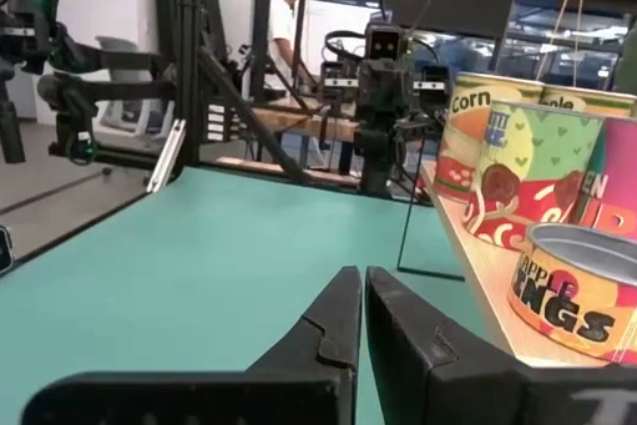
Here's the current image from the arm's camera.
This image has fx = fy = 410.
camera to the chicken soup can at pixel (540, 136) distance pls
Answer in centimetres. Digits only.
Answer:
22.0
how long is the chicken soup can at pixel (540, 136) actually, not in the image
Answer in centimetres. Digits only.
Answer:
8.3
